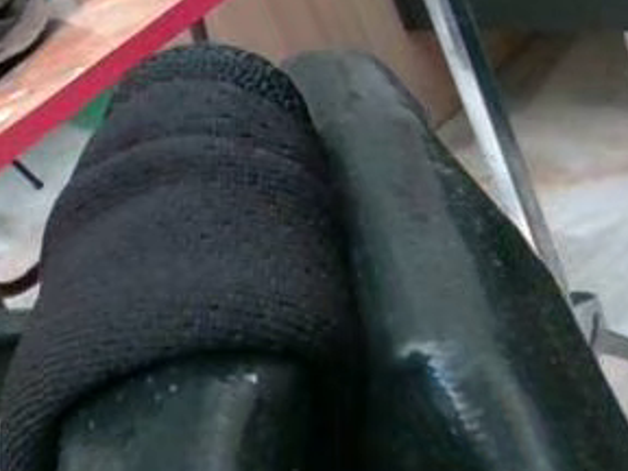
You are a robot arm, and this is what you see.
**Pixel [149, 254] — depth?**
About 2.4 inches

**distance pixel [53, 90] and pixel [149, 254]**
About 21.9 inches

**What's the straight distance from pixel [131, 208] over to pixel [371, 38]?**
About 55.0 inches

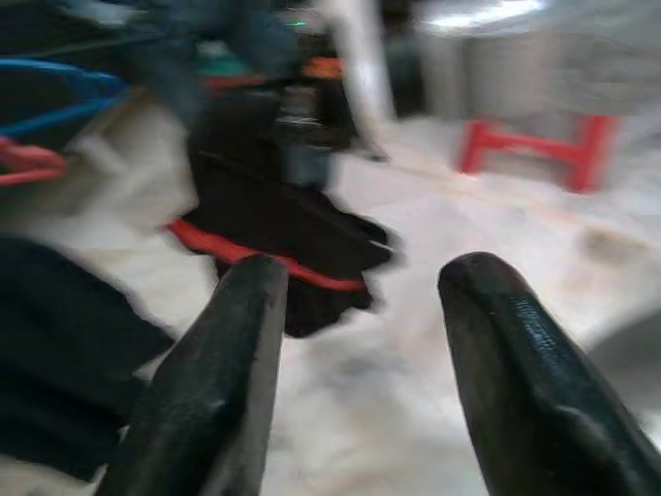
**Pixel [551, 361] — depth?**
About 2.4 inches

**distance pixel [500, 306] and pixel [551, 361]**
About 0.6 inches

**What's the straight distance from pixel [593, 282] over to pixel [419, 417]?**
About 18.7 inches

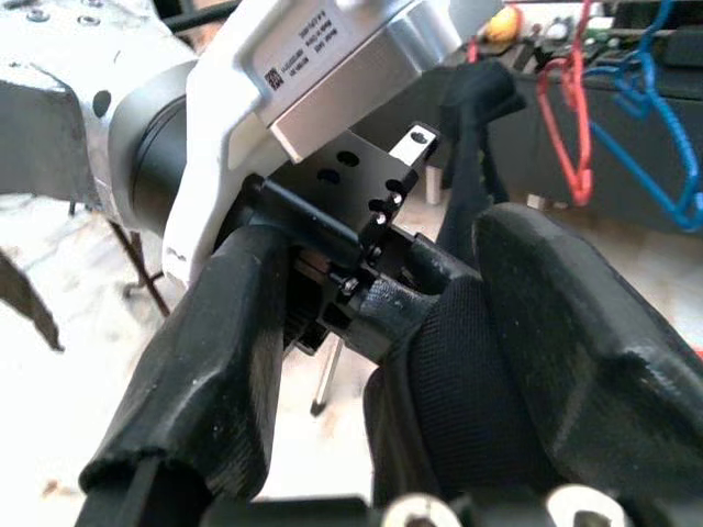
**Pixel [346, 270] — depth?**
About 4.2 inches

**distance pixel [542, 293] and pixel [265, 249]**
About 1.8 inches

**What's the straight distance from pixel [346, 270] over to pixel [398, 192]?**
About 1.2 inches

